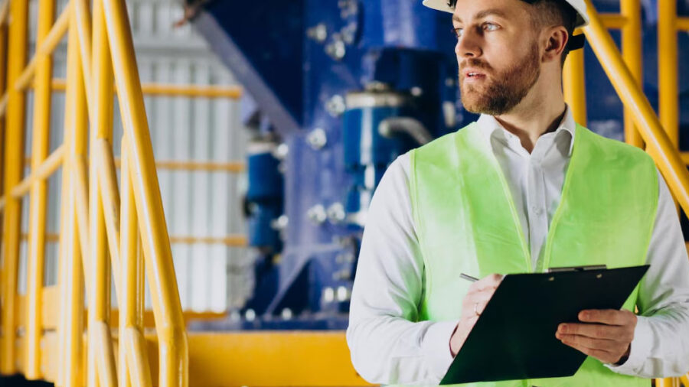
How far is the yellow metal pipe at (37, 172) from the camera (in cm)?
399.0
